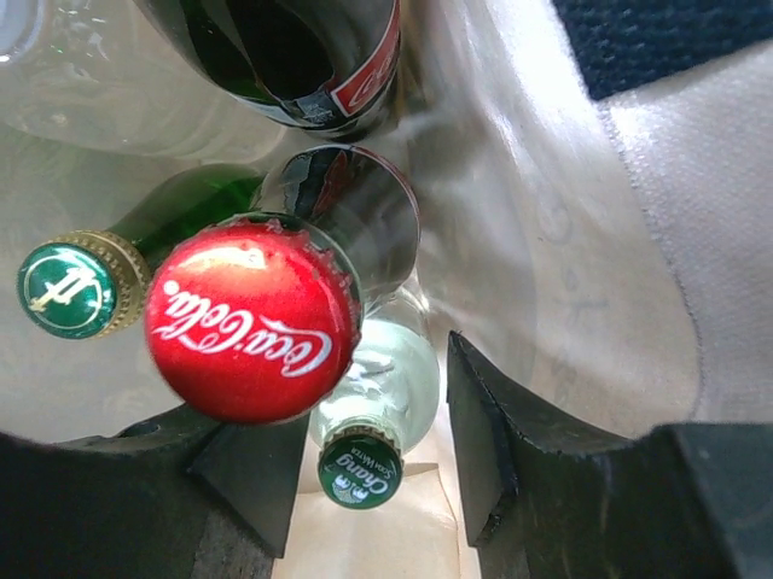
> Test item: indicate whether the beverage at (312, 65) is located left or right of the gripper.
Left
> How far forward of the tool tip is the beverage at (312, 65), along the tool axis? Round it.
3 centimeters
> Exercise: find the lateral displacement from the fingertips to the red-capped cola bottle at (259, 302). Round it.
Left by 1 centimeter
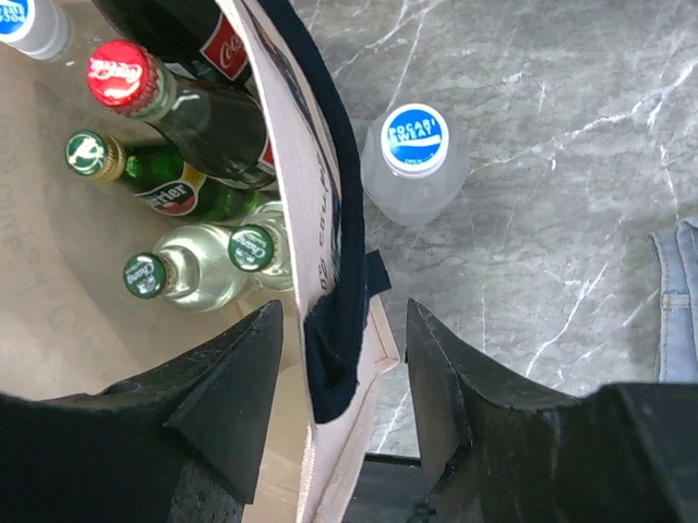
> Test item: indicate whether the smaller green bottle at (151, 168) is located left or right of the gripper.
Left
> How far forward of the tool tip is the bag at (85, 337), along the tool axis? Round it.
4 centimeters
> Exercise: find the lateral displacement from the fingertips to the Pocari Sweat bottle at (416, 163). Round it.
Right by 3 centimeters
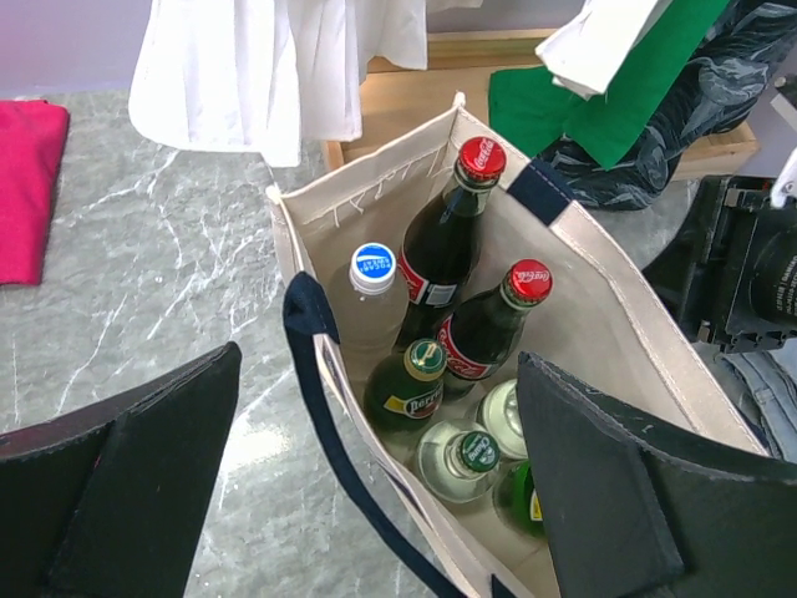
> Test item: indicate whether the red-capped cola bottle at (480, 335) is located left or right of the gripper.
Right
> How far forward of the tool tip is the navy handle at (305, 310), along the tool axis? Round it.
8 centimeters
> Exercise: find the lateral displacement from the fingertips to the smaller green bottle at (402, 395). Round it.
Right by 1 centimeter
